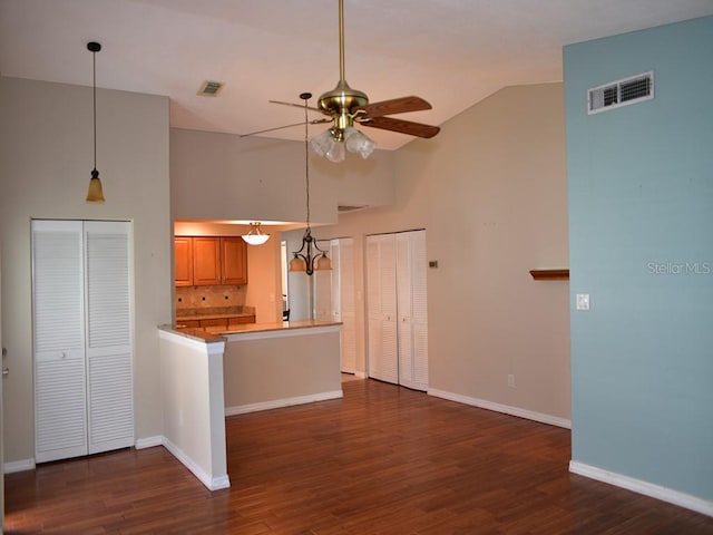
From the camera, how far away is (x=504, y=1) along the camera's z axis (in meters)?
3.46

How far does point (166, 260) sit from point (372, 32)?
2769 mm

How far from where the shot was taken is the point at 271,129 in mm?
5742

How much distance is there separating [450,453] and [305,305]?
16.9 ft

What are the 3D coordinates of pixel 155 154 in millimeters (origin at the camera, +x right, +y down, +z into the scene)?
(-1871, -1052, 5137)

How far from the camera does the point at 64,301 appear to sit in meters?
4.80

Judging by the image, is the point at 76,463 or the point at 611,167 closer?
the point at 611,167

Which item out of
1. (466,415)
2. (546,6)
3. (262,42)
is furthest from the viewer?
(466,415)

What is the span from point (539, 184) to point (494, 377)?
214 centimetres

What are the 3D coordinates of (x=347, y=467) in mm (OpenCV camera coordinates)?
(-77, 1619, 4469)

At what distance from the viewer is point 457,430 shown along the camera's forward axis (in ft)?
17.7

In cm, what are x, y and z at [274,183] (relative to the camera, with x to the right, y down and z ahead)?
(-98, -100, 659)

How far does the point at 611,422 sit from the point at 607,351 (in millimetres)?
515

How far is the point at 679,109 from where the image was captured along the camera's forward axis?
360 centimetres

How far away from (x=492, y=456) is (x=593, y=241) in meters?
1.96

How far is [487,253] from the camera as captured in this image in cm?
614

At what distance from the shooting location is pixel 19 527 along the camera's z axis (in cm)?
354

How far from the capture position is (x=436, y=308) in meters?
6.88

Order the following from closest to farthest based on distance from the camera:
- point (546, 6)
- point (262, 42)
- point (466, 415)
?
1. point (546, 6)
2. point (262, 42)
3. point (466, 415)

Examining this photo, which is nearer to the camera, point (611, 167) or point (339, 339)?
point (611, 167)

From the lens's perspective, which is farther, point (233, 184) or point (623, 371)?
point (233, 184)

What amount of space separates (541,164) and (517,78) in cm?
87

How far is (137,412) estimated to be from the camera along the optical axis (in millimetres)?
5062
